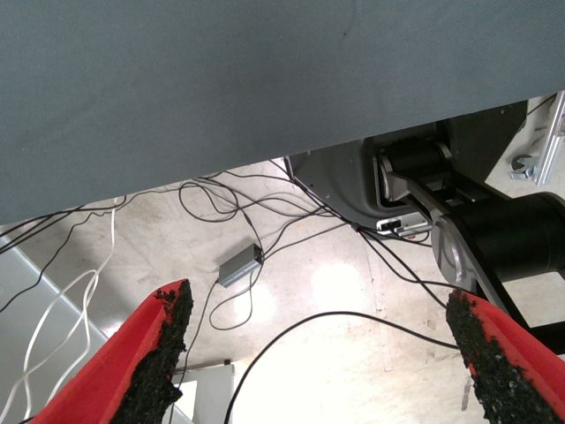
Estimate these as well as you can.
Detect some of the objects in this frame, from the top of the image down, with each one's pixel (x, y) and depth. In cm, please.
1. metal clamp: [523, 166], 135.5 cm
2. gray power adapter: [249, 259], 152.4 cm

